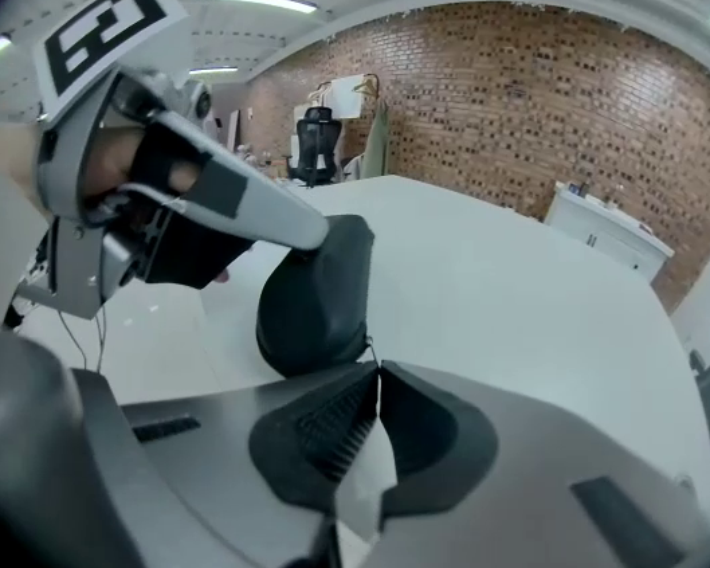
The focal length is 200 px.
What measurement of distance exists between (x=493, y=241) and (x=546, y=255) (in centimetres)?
10.1

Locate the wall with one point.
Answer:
(549, 94)

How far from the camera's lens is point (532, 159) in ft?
3.73

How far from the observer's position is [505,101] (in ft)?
3.38

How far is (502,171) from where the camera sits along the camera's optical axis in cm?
137.5

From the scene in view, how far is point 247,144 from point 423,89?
17.918ft

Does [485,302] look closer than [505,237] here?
Yes

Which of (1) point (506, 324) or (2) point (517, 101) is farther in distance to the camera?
(2) point (517, 101)

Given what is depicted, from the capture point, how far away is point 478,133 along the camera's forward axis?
1.35m

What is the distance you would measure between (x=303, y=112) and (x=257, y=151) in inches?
118.87

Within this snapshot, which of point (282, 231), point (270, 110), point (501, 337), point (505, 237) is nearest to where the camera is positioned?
point (282, 231)

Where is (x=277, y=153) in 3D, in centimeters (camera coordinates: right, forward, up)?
(-178.9, 385.9, 281.7)

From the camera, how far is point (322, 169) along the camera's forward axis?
2.00 m

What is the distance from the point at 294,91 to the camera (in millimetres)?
2636

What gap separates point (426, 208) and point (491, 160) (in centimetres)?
177.0

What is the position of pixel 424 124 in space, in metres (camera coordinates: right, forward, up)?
(0.695, 1.650, 1.654)

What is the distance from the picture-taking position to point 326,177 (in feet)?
6.83

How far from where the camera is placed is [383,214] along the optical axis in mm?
360
